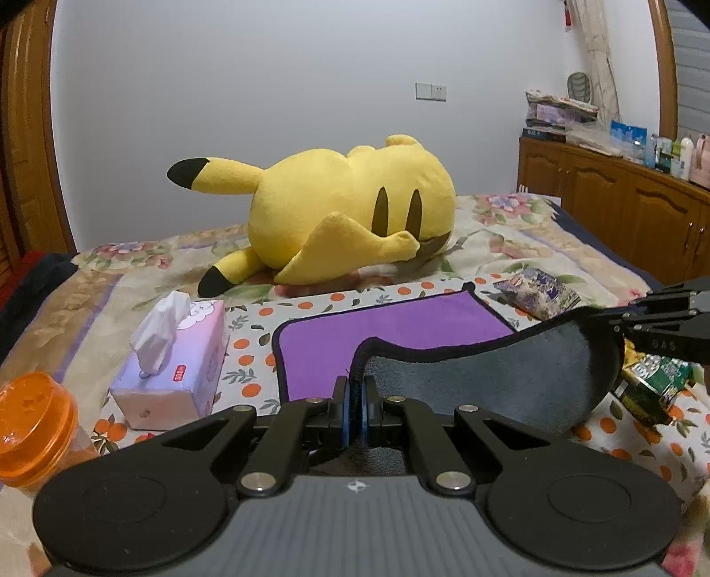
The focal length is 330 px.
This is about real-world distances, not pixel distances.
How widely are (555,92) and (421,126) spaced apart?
1012mm

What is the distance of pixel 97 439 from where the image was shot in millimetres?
236

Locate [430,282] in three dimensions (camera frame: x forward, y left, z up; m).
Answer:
(0.520, -0.114, 0.042)

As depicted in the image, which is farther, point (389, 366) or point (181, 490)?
point (389, 366)

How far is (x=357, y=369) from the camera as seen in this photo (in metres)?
0.155

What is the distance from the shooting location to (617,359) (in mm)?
214

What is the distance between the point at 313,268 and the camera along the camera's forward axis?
0.497 meters

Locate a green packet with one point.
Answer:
(652, 382)

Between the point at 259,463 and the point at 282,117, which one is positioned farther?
the point at 282,117

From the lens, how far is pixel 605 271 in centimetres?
59.8

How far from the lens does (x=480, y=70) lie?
53.77 inches

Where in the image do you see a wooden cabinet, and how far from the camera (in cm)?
(621, 213), 105.6 cm

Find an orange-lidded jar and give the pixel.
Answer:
(36, 426)

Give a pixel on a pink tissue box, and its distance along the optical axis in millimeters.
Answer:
[173, 377], 253 millimeters

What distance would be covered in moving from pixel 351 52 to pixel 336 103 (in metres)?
0.283

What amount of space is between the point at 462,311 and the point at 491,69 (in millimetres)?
1725

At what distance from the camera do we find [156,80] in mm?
1045

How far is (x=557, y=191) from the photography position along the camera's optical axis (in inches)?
56.75

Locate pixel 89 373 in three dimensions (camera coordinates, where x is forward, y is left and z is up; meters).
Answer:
(0.328, 0.365, -0.088)

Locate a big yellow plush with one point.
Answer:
[351, 213]

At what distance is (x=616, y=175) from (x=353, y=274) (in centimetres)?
132.8

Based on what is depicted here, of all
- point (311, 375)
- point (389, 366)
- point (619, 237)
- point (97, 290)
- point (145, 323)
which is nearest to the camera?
point (389, 366)
